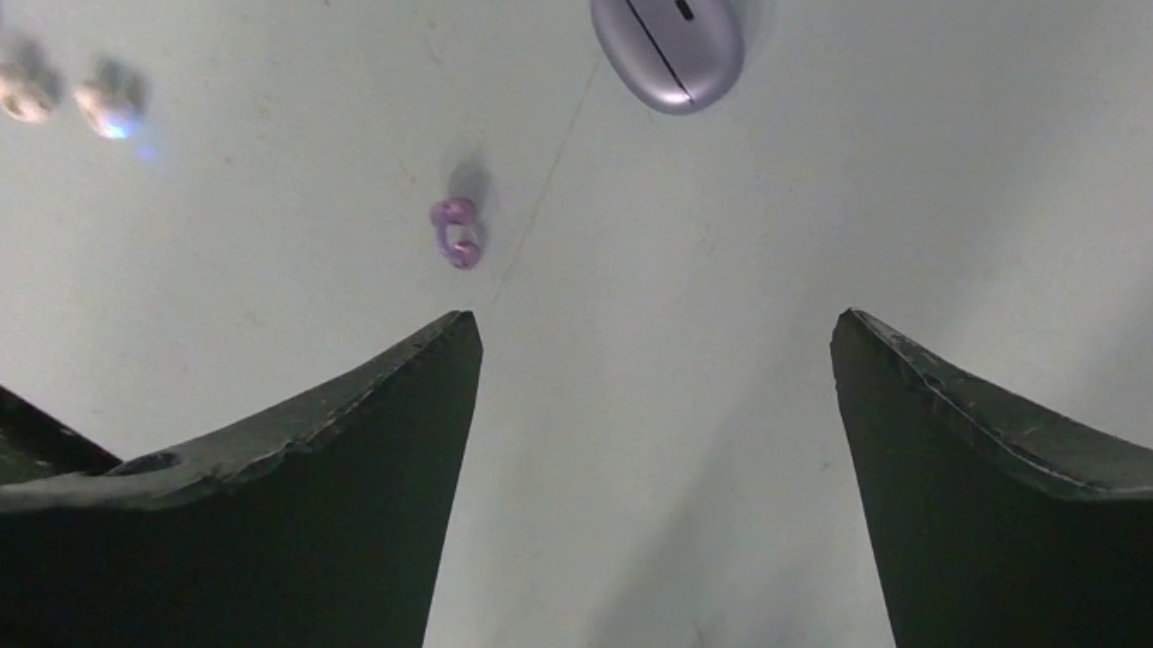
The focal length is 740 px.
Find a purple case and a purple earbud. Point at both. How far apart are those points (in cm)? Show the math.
Purple case: pixel (670, 35), depth: about 26.0 cm
Purple earbud: pixel (452, 211), depth: about 29.7 cm
Offset across the image: about 10.6 cm
Depth offset = 29.7 - 26.0 = 3.7 cm
Straight-line distance = sqrt(offset across the image^2 + depth offset^2) = sqrt(10.6^2 + 3.7^2) = 11.2 cm
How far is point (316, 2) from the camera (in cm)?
30.8
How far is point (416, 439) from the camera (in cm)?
11.0
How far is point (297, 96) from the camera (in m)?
0.314
